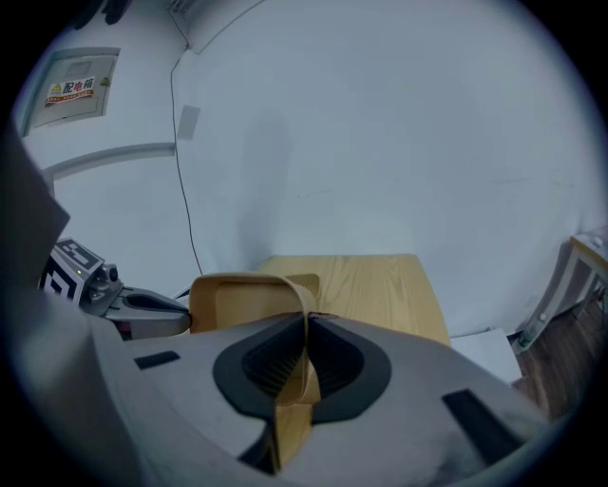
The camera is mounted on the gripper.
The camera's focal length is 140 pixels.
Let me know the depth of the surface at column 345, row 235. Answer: Around 505 mm.
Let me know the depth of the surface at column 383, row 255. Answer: Around 468 mm.
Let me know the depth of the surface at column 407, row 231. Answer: Around 411 mm.
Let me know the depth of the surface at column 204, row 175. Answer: Around 668 mm.
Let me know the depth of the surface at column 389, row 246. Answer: Around 452 mm.
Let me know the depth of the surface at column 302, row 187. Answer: Around 500 mm.
